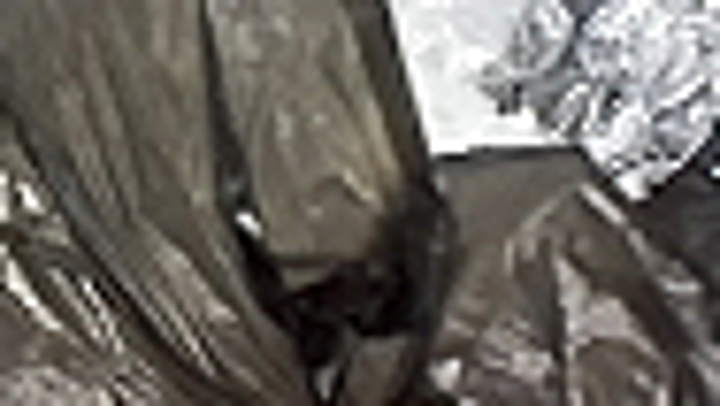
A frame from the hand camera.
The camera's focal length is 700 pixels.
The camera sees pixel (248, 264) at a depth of 12.3 cm.
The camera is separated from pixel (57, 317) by 12.6 cm.
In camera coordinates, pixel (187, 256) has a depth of 12.2 cm.
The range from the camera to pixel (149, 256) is 12.2 cm.
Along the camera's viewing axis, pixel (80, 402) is 12.4 cm out.
